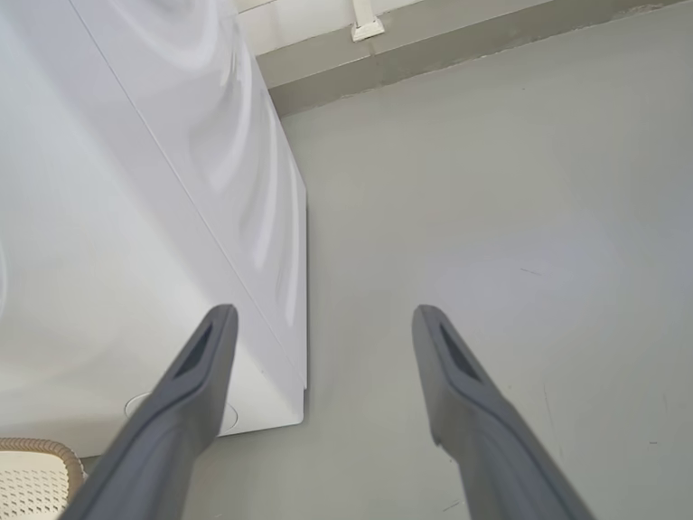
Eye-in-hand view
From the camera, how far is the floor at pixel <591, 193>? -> Approx. 0.567 m.
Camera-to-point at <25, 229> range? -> Approx. 0.243 m.
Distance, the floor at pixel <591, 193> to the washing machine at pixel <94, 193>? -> Approx. 0.556 m.
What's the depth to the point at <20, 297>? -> Approx. 0.281 m.
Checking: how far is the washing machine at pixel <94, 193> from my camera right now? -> Approx. 0.230 m.
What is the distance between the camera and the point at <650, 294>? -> Approx. 0.460 m.
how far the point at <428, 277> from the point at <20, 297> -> Approx. 0.417 m.
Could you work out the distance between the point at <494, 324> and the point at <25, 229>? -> Approx. 0.428 m.
